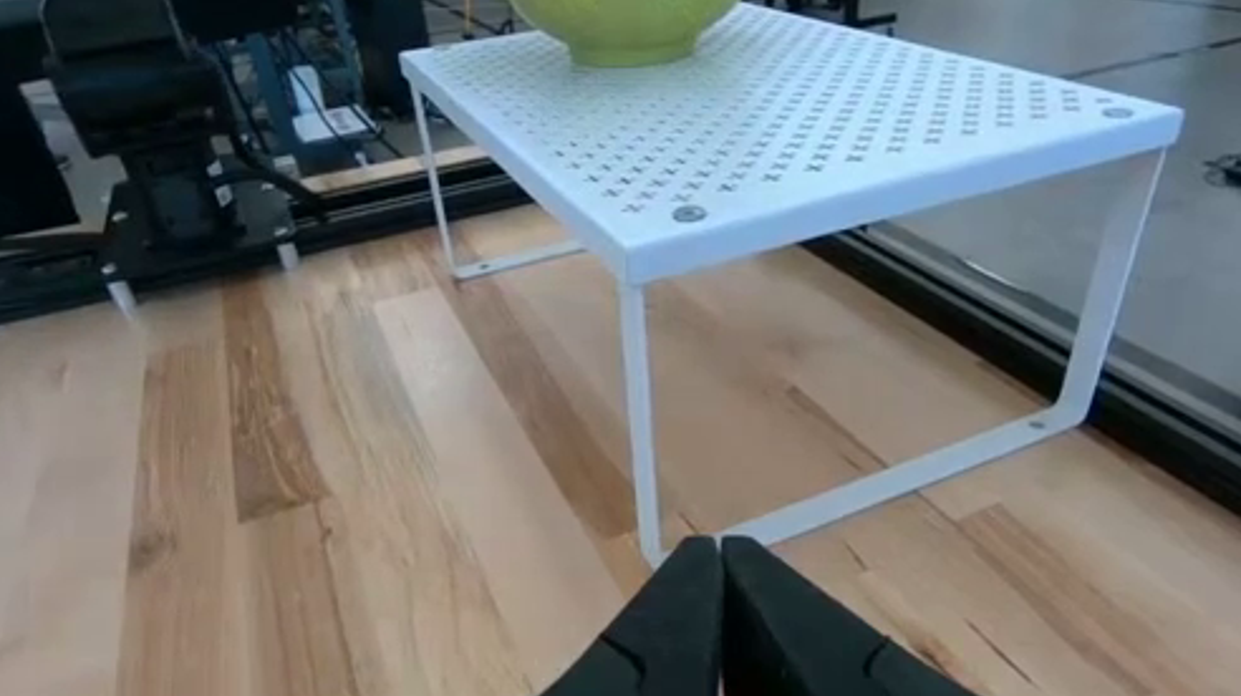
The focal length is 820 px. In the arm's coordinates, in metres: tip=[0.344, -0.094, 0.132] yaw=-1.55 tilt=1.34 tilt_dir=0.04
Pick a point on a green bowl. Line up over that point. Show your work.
Green bowl: pixel (626, 18)
Going straight down, the gripper lands: below the picture
Error right in the picture ≈ -0.020 m
Error up in the picture ≈ 0.332 m
Picture right, in the arm's axes = (cos(yaw), sin(yaw)) = (cos(-1.55), sin(-1.55)) = (0.021, -1.000)
Picture up, in the arm's axes = (-sin(yaw), cos(yaw)) = (1.000, 0.021)
Move = error right · picture right + error up · picture up = -0.020 · (0.021, -1.000) + 0.332 · (1.000, 0.021) = (0.332, 0.027) m
Goal = tip + move = (0.344, -0.094) + (0.332, 0.027) = (0.676, -0.067) m
Distance to move = √(0.332² + 0.027²) = 0.333 m
Lined up before the move (within 0.02 m)? 0.333 ≥ 0.02, so no
